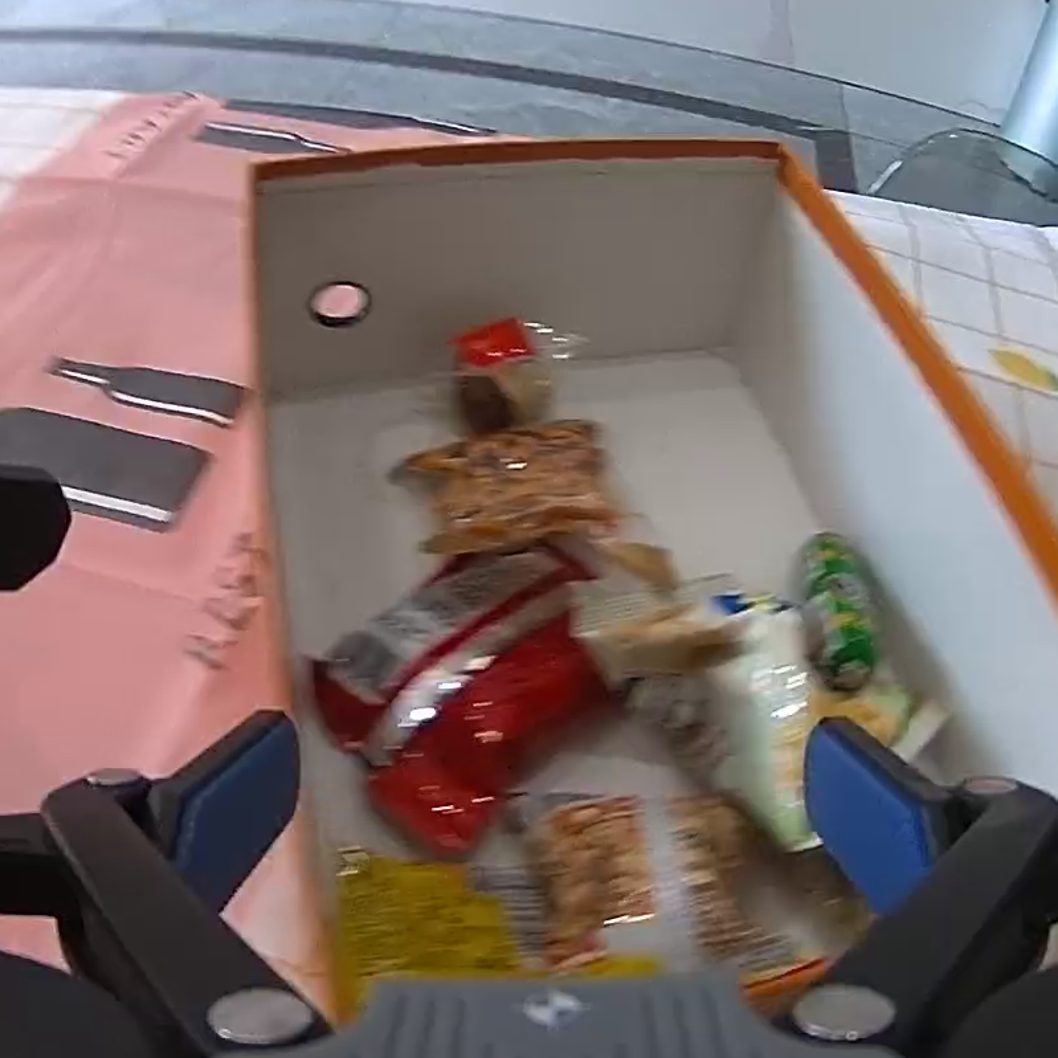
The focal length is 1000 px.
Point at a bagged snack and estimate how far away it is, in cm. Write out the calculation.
Pixel: (506, 490)
Opposite edges: (433, 503), (603, 471)
Apparent span = √((603 - 433)² + (503 - 471)²) = 173 px
Actual span ≈ 6.4 cm
Distance = focal length × actual span / apparent span = 1000 × 6.4 / 173 = 37.0 cm
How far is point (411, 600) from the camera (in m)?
0.33
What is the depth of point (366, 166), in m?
0.34
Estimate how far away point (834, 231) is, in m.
0.35
